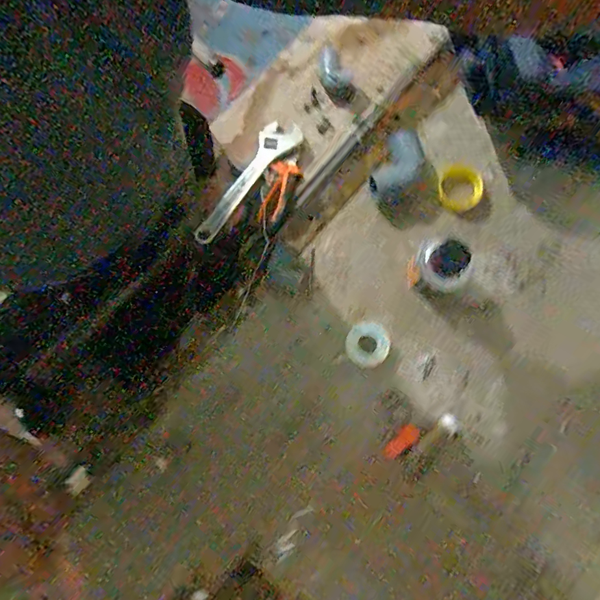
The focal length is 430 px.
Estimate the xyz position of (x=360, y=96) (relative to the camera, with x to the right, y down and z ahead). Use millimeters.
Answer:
(97, -324, 684)

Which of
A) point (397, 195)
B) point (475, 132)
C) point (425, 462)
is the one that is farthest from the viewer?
point (475, 132)

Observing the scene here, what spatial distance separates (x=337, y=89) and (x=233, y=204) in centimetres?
26.7

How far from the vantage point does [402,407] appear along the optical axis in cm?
53.9

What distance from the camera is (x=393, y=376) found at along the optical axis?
544 millimetres

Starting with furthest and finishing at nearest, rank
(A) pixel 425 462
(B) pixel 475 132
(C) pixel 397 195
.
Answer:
(B) pixel 475 132 → (C) pixel 397 195 → (A) pixel 425 462

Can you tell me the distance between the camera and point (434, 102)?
68.1 cm

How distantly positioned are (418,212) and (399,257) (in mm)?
69

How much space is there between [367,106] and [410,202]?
20.4cm

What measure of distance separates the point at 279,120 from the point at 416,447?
51.9 centimetres

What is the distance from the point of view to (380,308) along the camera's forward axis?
0.566 metres

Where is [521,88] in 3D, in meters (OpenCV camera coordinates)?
(0.265, -0.253, 0.515)

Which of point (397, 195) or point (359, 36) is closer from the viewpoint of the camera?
point (397, 195)

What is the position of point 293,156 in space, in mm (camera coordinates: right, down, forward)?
(-10, -223, 670)

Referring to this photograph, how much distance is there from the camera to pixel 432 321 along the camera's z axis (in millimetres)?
551

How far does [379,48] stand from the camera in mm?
703

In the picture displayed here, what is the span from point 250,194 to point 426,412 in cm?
38.4

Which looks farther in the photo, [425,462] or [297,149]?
[297,149]

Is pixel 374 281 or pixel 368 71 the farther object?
pixel 368 71

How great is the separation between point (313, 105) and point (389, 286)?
337 millimetres

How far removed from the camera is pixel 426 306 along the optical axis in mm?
554

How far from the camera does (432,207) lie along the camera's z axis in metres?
0.581

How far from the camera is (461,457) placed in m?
0.524
